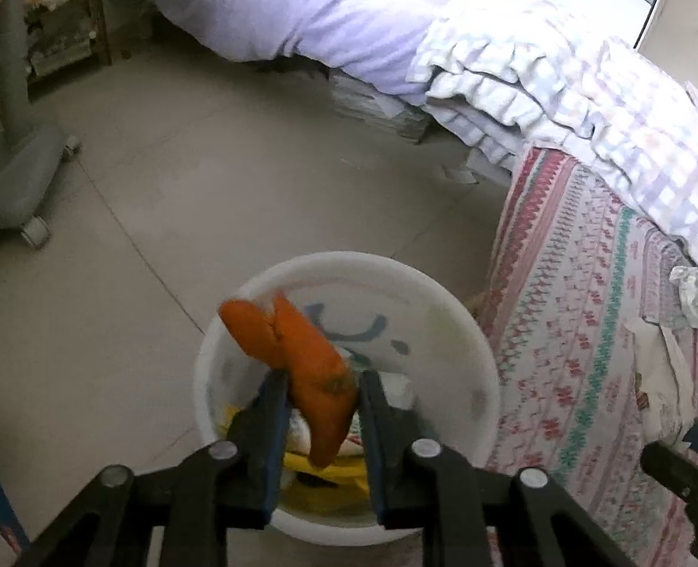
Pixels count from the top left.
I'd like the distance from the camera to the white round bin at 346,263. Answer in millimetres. ~247 millimetres
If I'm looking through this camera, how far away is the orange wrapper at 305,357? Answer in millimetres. ~118 millimetres
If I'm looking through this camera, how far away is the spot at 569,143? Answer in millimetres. ~376 millimetres
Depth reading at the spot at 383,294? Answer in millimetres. ~267 millimetres
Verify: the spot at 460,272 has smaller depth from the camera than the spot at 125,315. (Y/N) N
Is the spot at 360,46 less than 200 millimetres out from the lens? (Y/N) N
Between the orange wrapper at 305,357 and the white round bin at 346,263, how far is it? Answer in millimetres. ~135 millimetres
